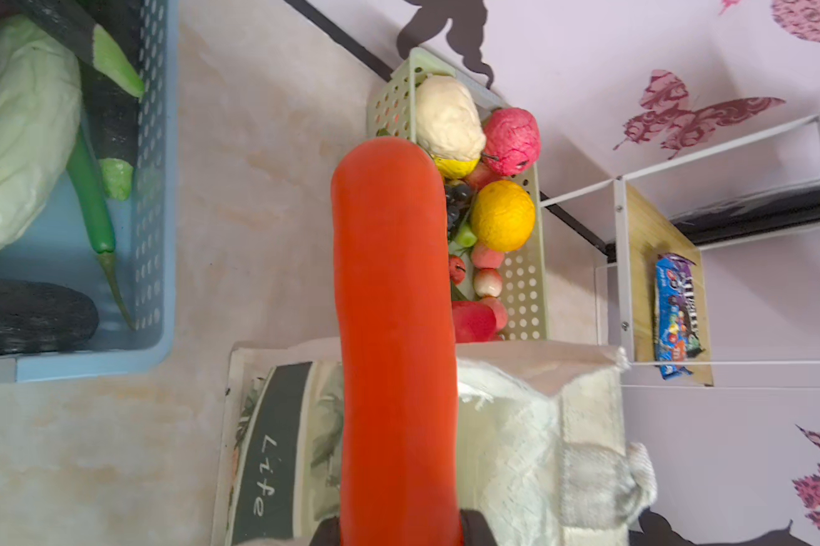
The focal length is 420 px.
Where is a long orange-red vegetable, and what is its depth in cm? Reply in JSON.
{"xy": [402, 535], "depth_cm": 7.6}
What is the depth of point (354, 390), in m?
0.086
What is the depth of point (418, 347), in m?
0.085
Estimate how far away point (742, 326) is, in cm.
68.7
